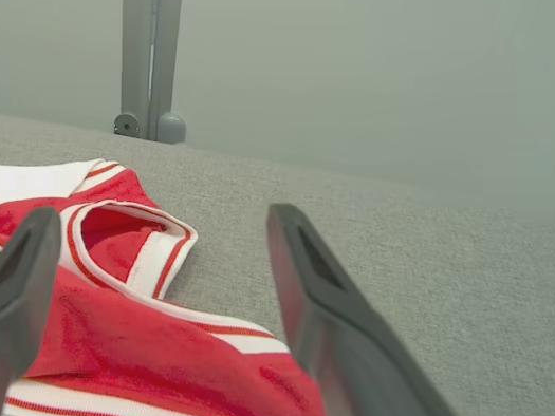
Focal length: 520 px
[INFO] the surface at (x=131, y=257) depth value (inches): 9.5
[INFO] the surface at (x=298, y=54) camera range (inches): 24.1
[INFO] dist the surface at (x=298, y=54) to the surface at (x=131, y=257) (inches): 17.0
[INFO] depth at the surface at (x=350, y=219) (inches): 14.0
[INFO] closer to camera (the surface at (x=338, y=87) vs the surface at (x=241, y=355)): surface at (x=241, y=355)
